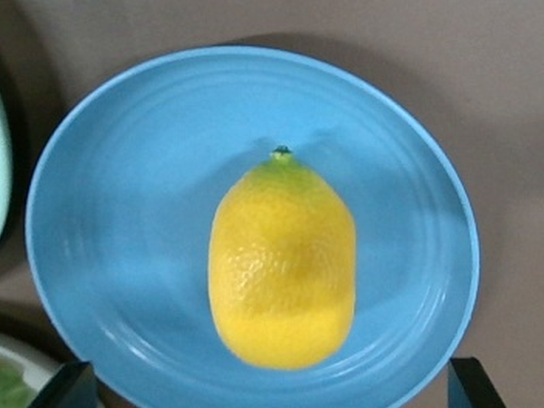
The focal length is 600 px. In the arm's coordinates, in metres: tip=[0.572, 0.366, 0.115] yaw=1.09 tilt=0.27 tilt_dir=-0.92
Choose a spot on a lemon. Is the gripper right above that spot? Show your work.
Lemon: at (283, 240)
Where the gripper would land: (300, 258)
Offset right in the picture: about -0.006 m
Offset up in the picture: about 0.006 m
Picture right, in the arm's axes = (cos(yaw), sin(yaw)) = (cos(1.09), sin(1.09)) = (0.462, 0.887)
Picture up, in the arm's axes = (-sin(yaw), cos(yaw)) = (-0.887, 0.462)
Move = offset right * picture right + offset up * picture up = -0.006 * (0.462, 0.887) + 0.006 * (-0.887, 0.462) = (-0.008, -0.003) m
New position = tip + move = (0.572, 0.366) + (-0.008, -0.003) = (0.564, 0.363) m
Length of the move = sqrt((-0.008)^2 + (-0.003)^2) = 0.009 m
Lined up (within 0.02 m)? 0.009 < 0.02, so yes
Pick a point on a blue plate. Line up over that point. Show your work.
Blue plate: at (135, 172)
Where the gripper would land: (300, 258)
Offset right in the picture: about -0.080 m
Offset up in the picture: about 0.010 m
Picture right, in the arm's axes = (cos(yaw), sin(yaw)) = (cos(1.09), sin(1.09)) = (0.462, 0.887)
Picture up, in the arm's axes = (-sin(yaw), cos(yaw)) = (-0.887, 0.462)
Move = offset right * picture right + offset up * picture up = -0.080 * (0.462, 0.887) + 0.010 * (-0.887, 0.462) = (-0.046, -0.066) m
New position = tip + move = (0.572, 0.366) + (-0.046, -0.066) = (0.526, 0.300) m
Length of the move = sqrt((-0.046)^2 + (-0.066)^2) = 0.080 m
Lined up already (within 0.02 m)? 0.080 >= 0.02, so no
